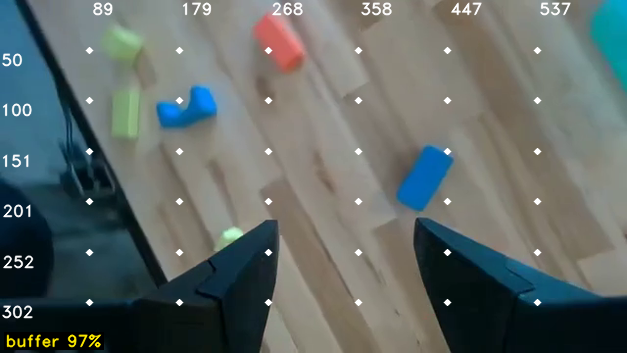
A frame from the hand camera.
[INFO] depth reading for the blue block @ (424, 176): 12 inches
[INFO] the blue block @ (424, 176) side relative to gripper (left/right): right
